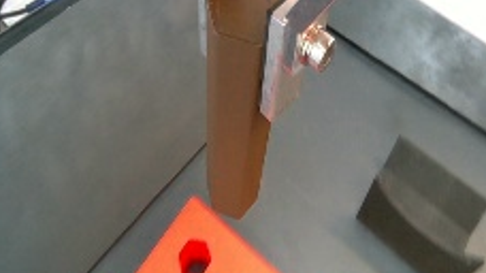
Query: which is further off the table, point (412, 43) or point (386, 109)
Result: point (412, 43)
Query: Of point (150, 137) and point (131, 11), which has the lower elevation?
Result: point (150, 137)
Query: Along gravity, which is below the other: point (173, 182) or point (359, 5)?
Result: point (173, 182)
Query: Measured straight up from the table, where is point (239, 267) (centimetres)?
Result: approx. 5.0 cm
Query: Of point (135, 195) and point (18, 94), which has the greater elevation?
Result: point (18, 94)
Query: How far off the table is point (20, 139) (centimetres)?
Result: approx. 11.3 cm
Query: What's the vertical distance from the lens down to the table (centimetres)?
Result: approx. 39.8 cm
